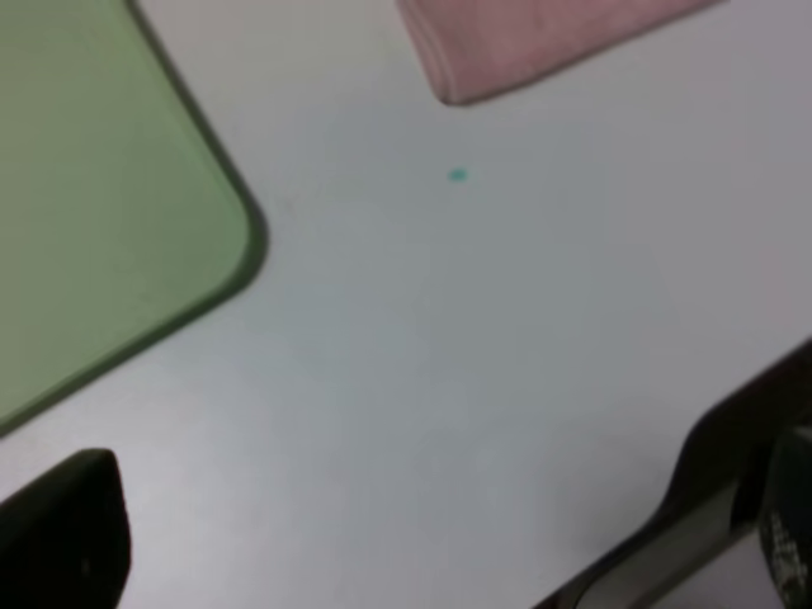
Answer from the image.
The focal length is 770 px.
If the gripper's fingertips can go 100 mm, is the light-green plastic tray at [131, 225] too far away to reach in a straight line? (Y/N) -> Y
Imagine sliding the light-green plastic tray at [131, 225] to where the pink fluffy terry towel at [480, 47] is: how far left/right, up/down and forward/back does it go, by the camera's axes? Report lengths in millimetres. Roughly is fine. Use signs: + is right and down and forward. -> (174, -90, 6)
